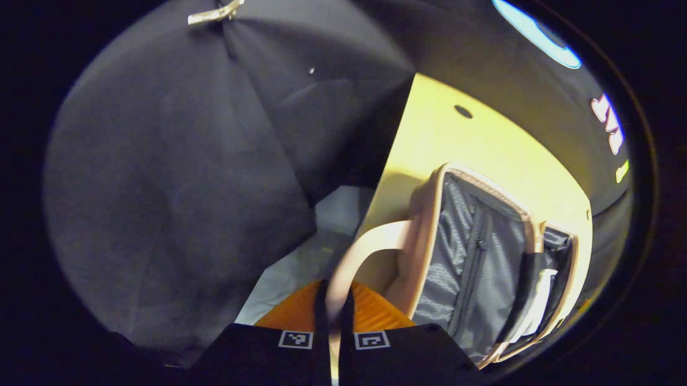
(1) How much distance separates the camera from the surface at (194, 137) (mm)? No need to be exact. Leave out the unit.
Solution: 259
(2) Let me know the depth of the surface at (285, 73). In mm, please. No need to be exact. Leave out the unit.
Solution: 346
(3) How far does the surface at (221, 222) lie from the point of view of this shot (mm)? No need to be exact. Leave out the unit.
Solution: 389
(4) Is it the surface at (339, 214) or the surface at (238, 125) that's closer to the camera?
Solution: surface at (238, 125)
(5) what is distance of the surface at (280, 265) to the camera
In mm, please. No need to be exact. Leave out the unit.
Solution: 829
(6) How far is the surface at (339, 214) located from the surface at (280, 265) (mm)? No need to be exact. Leave out the unit.
Solution: 400
